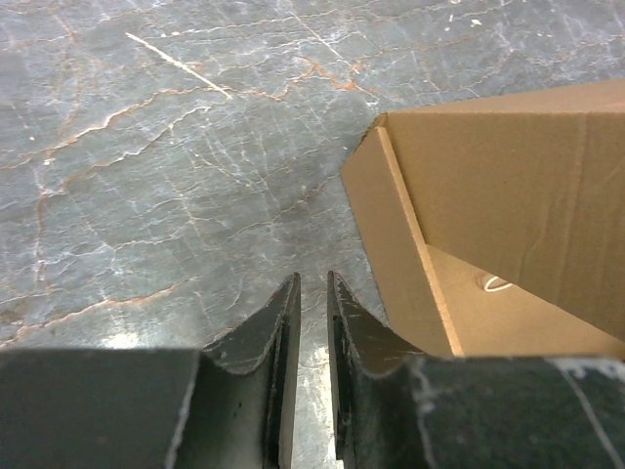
hmm, the box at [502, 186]... left of my hand or right? Tell me briefly.
That's right.
if the hand moves 0.021 metres straight ahead, does it still fall short of the box
No
